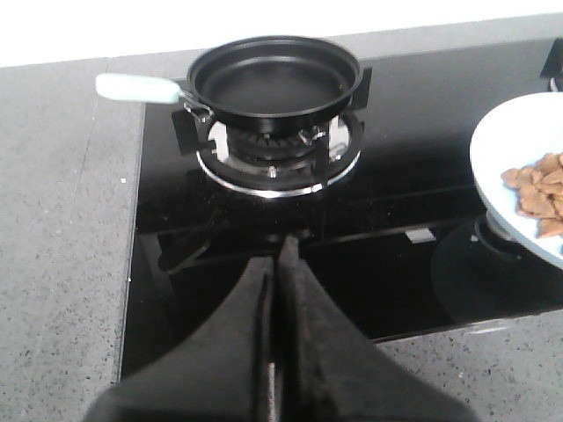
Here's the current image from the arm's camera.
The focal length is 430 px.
**Question:** Is the camera closer to the spot at pixel (244, 178) than to the spot at pixel (10, 73)? Return JSON.
**Answer:** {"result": true}

**Question:** Which is closer to where the photo was taken from, the spot at pixel (470, 207) or the spot at pixel (148, 156)? Return JSON.
**Answer:** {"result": "spot at pixel (470, 207)"}

**Question:** Where along the depth axis is the spot at pixel (383, 280), counting from the camera, in centimetres? Return JSON.
**Answer:** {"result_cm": 33.4}

